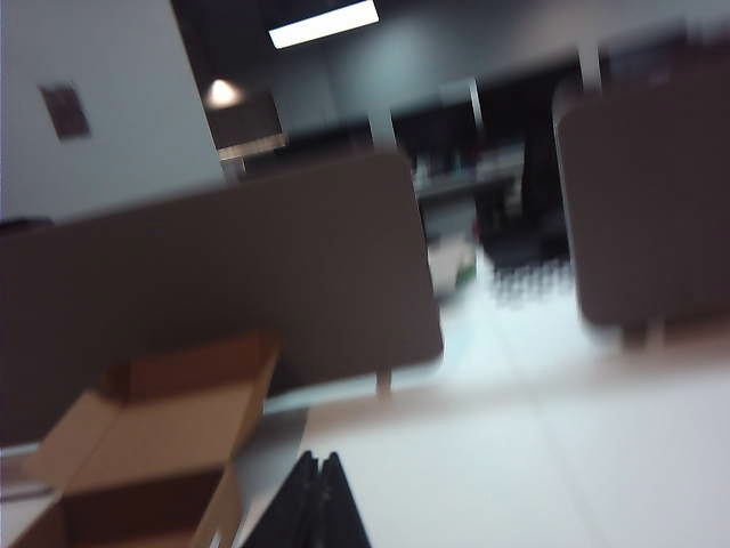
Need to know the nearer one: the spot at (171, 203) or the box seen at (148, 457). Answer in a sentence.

The box seen at (148, 457) sits closer.

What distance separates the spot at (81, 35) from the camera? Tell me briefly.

Maybe 7.4 feet.

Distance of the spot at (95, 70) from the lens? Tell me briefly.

Depth: 7.5 feet.

